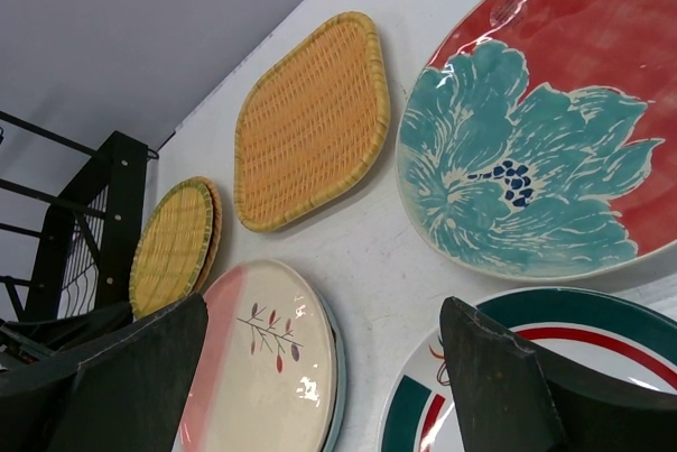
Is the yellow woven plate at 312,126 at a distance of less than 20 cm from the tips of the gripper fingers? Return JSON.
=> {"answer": false}
